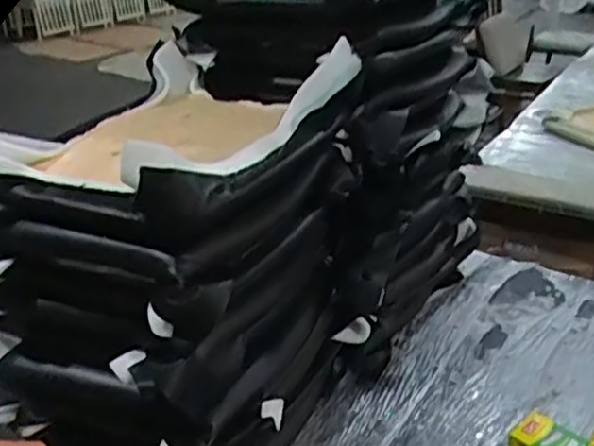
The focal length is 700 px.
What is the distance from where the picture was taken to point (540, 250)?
277.8cm

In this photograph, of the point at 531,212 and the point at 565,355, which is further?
the point at 531,212

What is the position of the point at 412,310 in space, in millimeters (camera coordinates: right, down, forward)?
(253, 192, 1528)

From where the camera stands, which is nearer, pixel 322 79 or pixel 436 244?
pixel 322 79

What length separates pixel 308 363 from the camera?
1292mm

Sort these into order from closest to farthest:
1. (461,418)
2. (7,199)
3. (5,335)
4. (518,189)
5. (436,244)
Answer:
(7,199), (5,335), (461,418), (436,244), (518,189)

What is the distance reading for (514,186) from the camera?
7.519 ft

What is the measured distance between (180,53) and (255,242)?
386 mm

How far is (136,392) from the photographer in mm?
994

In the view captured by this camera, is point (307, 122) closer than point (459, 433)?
Yes

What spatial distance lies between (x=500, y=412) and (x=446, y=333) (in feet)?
0.80

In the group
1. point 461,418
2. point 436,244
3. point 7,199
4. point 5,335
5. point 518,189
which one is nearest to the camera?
point 7,199

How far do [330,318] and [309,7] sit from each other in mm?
570

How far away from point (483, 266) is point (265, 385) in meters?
0.78

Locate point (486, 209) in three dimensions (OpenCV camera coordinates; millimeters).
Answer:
(670, -48, 2458)

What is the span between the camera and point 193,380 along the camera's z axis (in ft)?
3.19

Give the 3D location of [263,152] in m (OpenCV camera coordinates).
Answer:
(-0.050, -0.103, 1.023)

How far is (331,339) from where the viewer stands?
1.37 meters

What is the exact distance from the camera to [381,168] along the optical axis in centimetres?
121.7

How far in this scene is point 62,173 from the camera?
105.0cm

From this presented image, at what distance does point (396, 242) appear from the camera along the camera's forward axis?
1.32 m

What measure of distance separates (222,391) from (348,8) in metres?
0.64

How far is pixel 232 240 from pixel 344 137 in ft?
1.15
